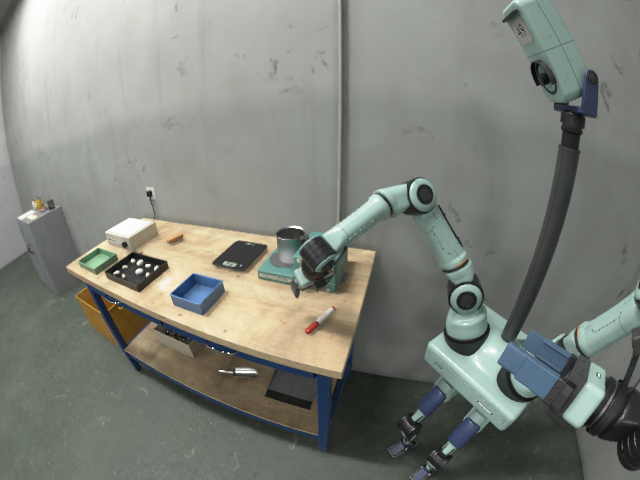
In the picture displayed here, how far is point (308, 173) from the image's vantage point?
1139 millimetres

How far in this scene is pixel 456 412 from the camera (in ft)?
4.218

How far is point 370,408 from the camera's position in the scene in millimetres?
1384

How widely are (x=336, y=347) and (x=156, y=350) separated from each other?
4.328ft

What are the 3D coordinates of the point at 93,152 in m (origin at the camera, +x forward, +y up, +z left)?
(1.506, 0.650, 1.681)

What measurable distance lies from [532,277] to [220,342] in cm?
88.5

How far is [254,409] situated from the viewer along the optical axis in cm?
115.0

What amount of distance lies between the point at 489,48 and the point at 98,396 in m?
2.793

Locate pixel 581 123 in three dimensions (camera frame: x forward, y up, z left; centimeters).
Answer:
(32.9, 22.4, -50.2)

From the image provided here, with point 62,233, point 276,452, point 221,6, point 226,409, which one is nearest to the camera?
point 221,6

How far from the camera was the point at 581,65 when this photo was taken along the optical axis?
10.46 inches

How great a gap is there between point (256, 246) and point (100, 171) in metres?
1.488

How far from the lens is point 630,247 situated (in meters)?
0.753

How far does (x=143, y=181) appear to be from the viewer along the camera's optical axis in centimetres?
145.6

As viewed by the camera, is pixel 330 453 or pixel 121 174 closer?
pixel 330 453

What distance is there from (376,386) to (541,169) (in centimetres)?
146.5

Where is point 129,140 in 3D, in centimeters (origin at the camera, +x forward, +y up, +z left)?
(134.9, 61.1, 117.0)

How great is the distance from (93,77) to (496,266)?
2646 millimetres

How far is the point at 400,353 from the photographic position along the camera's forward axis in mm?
1458

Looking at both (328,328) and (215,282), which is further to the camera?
(215,282)

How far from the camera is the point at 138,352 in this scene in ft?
4.539

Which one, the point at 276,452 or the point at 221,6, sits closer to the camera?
the point at 221,6

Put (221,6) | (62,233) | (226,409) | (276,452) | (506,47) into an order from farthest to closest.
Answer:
(62,233)
(226,409)
(276,452)
(221,6)
(506,47)
